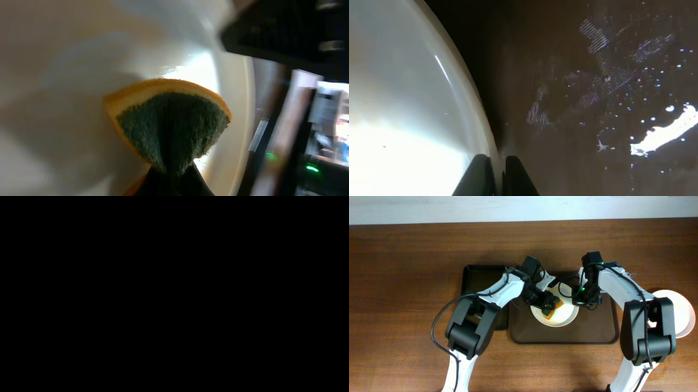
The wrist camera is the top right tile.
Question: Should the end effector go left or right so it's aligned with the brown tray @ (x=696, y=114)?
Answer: Right

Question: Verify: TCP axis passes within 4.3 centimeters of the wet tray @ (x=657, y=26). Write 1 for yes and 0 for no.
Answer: 0

